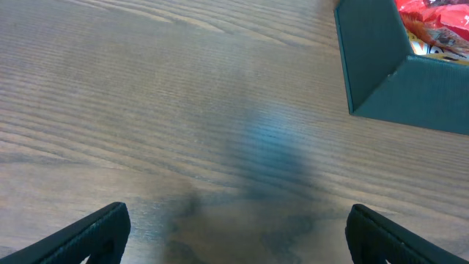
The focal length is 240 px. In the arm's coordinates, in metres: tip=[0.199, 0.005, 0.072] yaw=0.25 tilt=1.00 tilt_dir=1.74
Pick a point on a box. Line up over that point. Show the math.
Box: pixel (407, 88)
Spot straight below the gripper: (218, 241)
Offset right in the image ≈ 0.148 m
Offset up in the image ≈ 0.113 m
Image right, in the arm's axes = (cos(yaw), sin(yaw)) = (cos(0.25), sin(0.25)) = (0.969, 0.247)
Image up, in the arm's axes = (-sin(yaw), cos(yaw)) = (-0.247, 0.969)
Move = offset right × image right + offset up × image up = 0.148 × (0.969, 0.247) + 0.113 × (-0.247, 0.969) = (0.116, 0.146) m
New position = tip + move = (0.199, 0.005) + (0.116, 0.146) = (0.315, 0.151) m
Distance to move = √(0.116² + 0.146²) = 0.186 m
Lined up already (within 0.02 m)? 0.186 ≥ 0.02, so no
